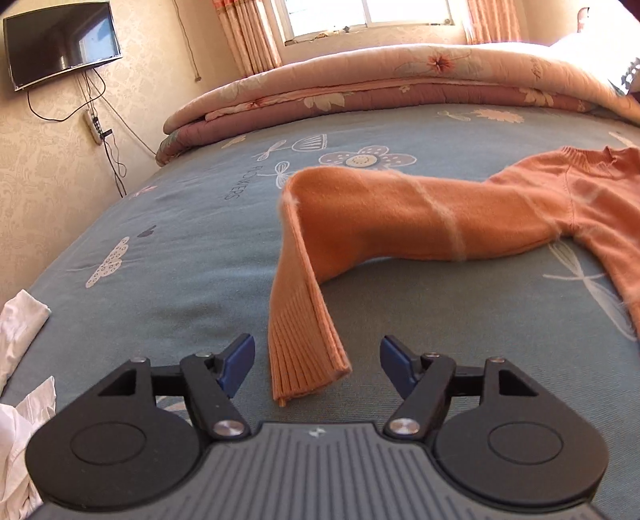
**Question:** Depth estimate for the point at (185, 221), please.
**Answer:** About 18.0 inches.

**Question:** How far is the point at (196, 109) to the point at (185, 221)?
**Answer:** I get 29.5 inches.

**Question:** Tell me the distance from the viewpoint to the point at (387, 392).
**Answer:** Depth: 6.9 inches.

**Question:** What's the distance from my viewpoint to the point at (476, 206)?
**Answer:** The point at (476, 206) sits about 9.4 inches away.

